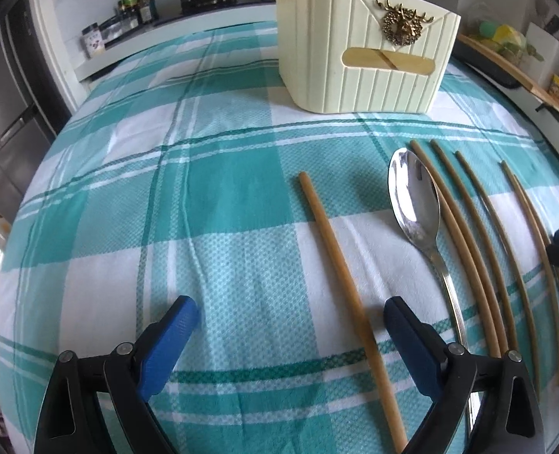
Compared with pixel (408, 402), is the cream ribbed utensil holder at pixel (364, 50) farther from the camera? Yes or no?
Yes
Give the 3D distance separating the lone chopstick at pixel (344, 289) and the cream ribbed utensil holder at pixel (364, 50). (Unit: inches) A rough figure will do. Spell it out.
Seven inches
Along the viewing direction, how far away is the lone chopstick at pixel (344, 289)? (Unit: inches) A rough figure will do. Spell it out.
Five inches
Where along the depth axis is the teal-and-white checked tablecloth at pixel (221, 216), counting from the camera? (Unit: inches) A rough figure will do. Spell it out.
Six inches
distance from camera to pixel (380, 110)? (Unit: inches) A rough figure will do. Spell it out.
Eight inches
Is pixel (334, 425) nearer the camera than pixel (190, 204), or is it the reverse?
Pixel (334, 425)
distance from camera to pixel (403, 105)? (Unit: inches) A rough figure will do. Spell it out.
Seven inches
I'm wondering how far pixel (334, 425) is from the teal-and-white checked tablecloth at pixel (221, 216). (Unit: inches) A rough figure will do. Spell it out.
Five inches
